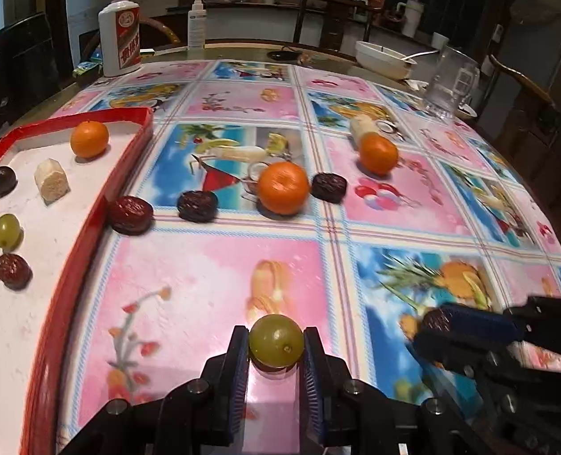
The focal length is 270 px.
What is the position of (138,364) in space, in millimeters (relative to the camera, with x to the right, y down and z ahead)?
(-68, 63, 106)

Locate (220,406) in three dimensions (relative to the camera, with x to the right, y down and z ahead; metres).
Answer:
(-0.018, 0.052, 0.067)

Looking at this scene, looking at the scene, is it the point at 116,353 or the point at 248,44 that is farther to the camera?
the point at 248,44

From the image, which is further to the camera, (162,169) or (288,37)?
(288,37)

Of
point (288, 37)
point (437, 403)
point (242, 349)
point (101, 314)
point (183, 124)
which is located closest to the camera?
point (437, 403)

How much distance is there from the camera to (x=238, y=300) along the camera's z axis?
13.8 cm

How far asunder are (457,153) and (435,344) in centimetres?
32.9

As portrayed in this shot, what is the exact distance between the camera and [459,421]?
5.0 centimetres

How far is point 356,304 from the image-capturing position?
14.5 centimetres

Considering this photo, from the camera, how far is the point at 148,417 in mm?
60

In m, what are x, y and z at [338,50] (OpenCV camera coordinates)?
(0.308, -0.970, 1.237)

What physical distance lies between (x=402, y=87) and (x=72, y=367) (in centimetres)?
72.4

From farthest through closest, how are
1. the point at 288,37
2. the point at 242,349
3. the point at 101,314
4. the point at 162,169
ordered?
the point at 288,37, the point at 162,169, the point at 101,314, the point at 242,349

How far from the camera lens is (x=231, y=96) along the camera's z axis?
31.8cm

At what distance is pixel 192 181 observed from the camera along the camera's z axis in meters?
0.196

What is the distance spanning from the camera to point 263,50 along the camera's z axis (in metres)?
0.570

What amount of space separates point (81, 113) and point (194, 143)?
129 mm

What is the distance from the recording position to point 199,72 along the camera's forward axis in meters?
0.390

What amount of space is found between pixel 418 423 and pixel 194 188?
18.9 centimetres

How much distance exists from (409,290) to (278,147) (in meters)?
0.163

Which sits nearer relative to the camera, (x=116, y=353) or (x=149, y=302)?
(x=116, y=353)

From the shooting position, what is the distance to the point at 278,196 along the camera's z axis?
165 millimetres

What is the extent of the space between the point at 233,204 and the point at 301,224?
0.158ft
